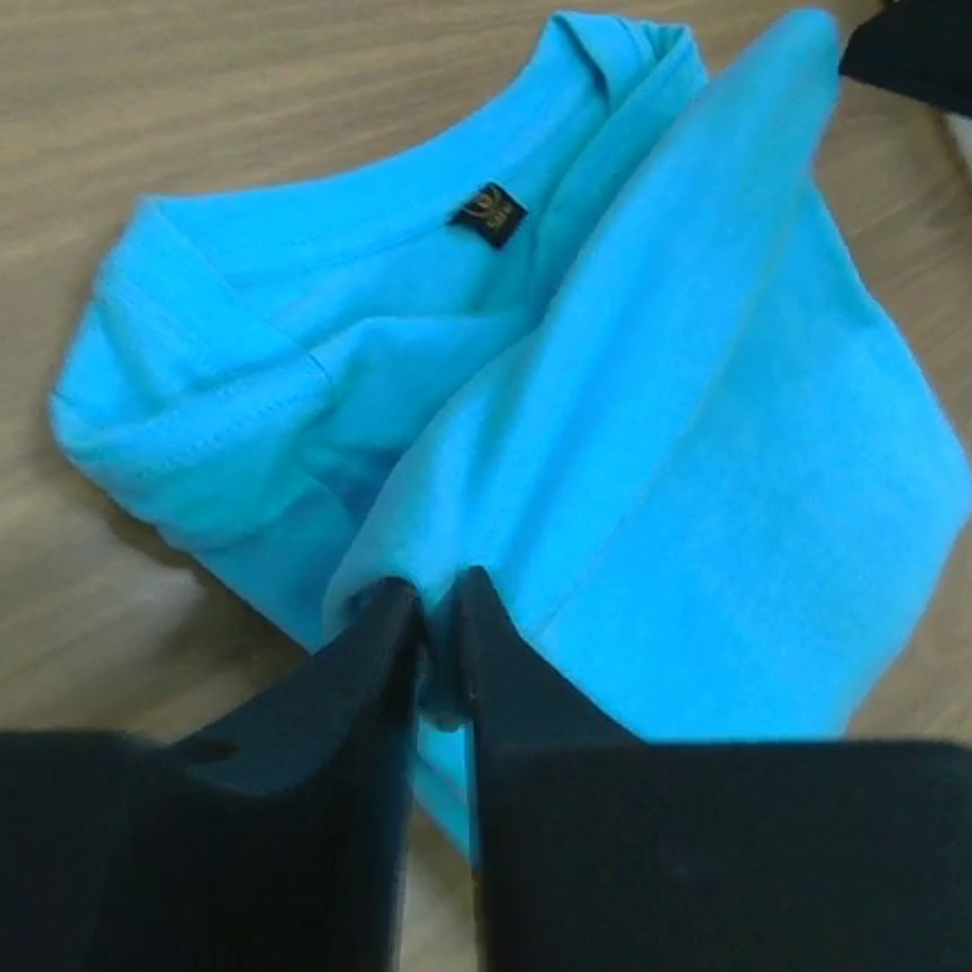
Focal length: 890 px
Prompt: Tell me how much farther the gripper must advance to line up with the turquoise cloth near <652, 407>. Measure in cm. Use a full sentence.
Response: The gripper's remaining advance to be level with the turquoise cloth near <652, 407> is 6.3 cm.

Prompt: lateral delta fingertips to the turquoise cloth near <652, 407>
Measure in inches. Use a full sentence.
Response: The lateral offset of the turquoise cloth near <652, 407> from the gripper fingertips is 1.9 in right.

